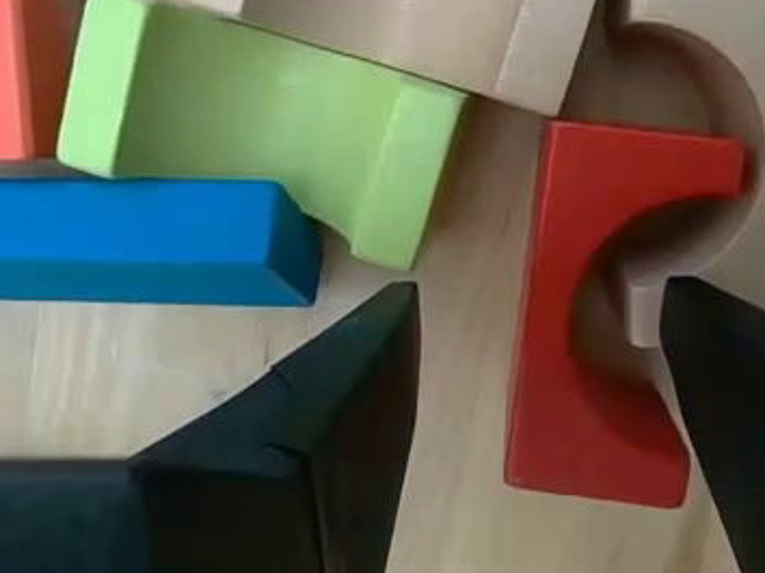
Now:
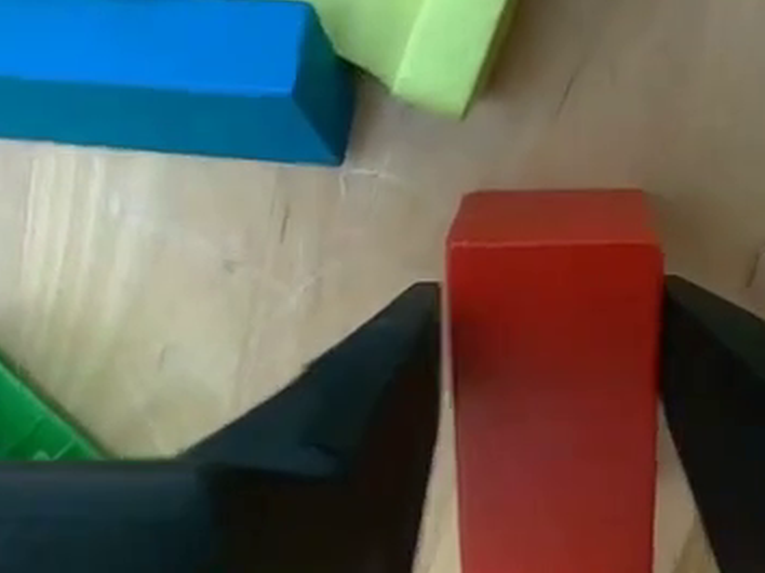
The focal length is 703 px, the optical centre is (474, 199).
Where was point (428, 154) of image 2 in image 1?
hidden
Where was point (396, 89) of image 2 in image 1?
[354, 249]
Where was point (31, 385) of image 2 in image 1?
hidden
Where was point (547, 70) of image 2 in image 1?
[487, 211]
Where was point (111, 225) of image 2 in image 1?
[109, 368]
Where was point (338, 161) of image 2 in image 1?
[309, 303]
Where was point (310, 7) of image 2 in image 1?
[278, 185]
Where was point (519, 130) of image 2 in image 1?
[467, 264]
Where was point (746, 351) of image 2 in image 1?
on the gripper
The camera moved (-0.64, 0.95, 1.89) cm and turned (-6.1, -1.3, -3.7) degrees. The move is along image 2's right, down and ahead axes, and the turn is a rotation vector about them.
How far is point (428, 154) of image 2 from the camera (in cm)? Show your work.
Same point in image 1: hidden, so can't triangulate
Depth by eye ≈ 12.2 cm
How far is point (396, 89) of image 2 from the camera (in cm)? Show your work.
Same point in image 1: (354, 249)
Lens distortion: small
Without the rotation = (354, 249) rotated by (6.1, 1.3, 3.7) degrees = (370, 167)
Parallax in y = 167 - 89 = 78 px
Pixels from centre = 167 - 199 = -32 px
Depth = (focal length * move down - pixels from centre * move ahead) / parallax = (703 * 0.95 - (-32) * 1.89) / 78 = (667.85 - (-60.48)) / 78 = 728.33 / 78 = 9.3 cm
